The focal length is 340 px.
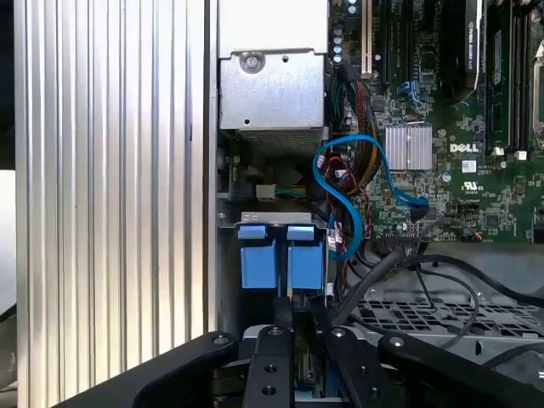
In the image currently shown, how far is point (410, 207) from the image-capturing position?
0.331m

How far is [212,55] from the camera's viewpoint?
200mm

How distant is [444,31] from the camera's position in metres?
0.311

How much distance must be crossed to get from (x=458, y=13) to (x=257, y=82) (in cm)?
19.7

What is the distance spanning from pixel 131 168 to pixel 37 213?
0.130 metres

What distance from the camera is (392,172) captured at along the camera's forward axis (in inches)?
13.07

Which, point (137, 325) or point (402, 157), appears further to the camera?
point (137, 325)

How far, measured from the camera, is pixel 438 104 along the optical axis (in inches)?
12.87

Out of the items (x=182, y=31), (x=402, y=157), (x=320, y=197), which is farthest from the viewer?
(x=182, y=31)

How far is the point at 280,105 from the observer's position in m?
0.200

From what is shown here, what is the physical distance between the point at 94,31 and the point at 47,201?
0.206 metres

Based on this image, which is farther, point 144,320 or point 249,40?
point 144,320

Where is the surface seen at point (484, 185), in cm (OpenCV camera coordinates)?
(20.8, -2.2, 32.6)

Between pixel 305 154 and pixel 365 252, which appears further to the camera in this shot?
pixel 365 252

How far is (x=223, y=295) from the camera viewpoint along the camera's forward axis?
0.232 metres

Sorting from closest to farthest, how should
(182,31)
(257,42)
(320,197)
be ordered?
(257,42), (320,197), (182,31)

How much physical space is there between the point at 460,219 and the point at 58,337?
0.467m

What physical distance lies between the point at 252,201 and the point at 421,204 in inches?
6.96

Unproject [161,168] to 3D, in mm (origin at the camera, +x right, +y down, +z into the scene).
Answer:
(-125, -45, 381)

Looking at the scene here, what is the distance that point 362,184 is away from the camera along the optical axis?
284 millimetres

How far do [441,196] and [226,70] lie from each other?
24.3cm

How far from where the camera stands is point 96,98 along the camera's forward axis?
387 millimetres

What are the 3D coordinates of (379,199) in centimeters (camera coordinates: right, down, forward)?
(10.8, -0.9, 33.5)
